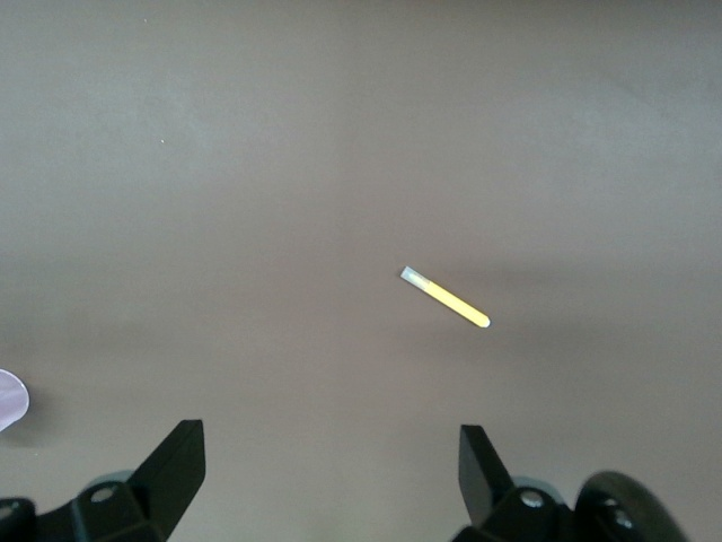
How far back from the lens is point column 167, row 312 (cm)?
56.5cm
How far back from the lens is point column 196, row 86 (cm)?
50.6cm
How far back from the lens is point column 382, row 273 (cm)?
56.1cm
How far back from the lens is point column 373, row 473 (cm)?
62.4cm
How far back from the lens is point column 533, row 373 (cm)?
59.5cm
